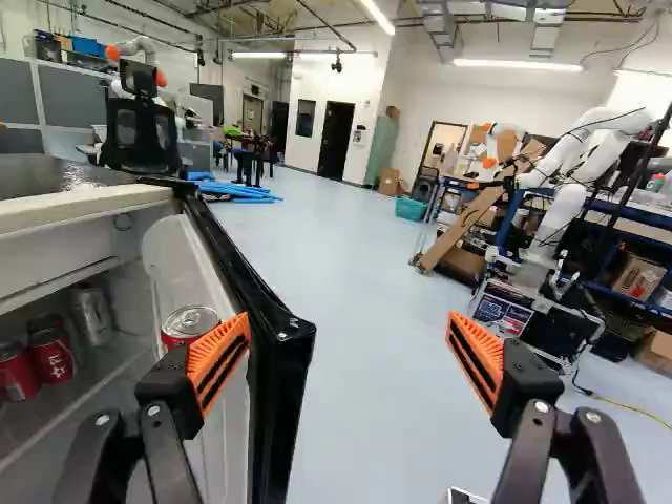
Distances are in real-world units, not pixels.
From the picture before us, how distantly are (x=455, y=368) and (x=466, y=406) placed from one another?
0.765 feet

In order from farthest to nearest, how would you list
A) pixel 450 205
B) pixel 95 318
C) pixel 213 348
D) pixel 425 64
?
1. pixel 425 64
2. pixel 450 205
3. pixel 95 318
4. pixel 213 348

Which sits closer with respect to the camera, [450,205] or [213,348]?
[213,348]

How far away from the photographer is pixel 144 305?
1.917 feet

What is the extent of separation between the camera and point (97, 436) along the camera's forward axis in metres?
0.09

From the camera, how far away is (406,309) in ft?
5.86

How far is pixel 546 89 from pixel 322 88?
5294 millimetres

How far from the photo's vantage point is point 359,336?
140.3 centimetres

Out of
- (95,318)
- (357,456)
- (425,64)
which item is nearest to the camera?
(95,318)

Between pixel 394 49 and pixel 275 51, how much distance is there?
3.24 m

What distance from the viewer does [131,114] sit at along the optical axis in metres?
1.48

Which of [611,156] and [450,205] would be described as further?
[450,205]

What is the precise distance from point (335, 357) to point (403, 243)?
7.343 ft

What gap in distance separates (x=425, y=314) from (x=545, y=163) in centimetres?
111.4

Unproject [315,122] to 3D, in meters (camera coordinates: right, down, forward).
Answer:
(-0.892, -4.040, 7.237)

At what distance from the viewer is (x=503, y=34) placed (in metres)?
5.18

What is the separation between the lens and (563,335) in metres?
1.27

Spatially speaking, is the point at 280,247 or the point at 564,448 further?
the point at 280,247

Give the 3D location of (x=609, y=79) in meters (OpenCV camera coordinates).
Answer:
(5.124, -3.561, 4.638)

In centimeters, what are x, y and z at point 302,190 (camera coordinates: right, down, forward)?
(-87.5, -143.9, 505.5)

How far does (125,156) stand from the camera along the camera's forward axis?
5.110ft

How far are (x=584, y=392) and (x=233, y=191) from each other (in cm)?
384.9

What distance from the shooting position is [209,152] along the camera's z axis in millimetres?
3560
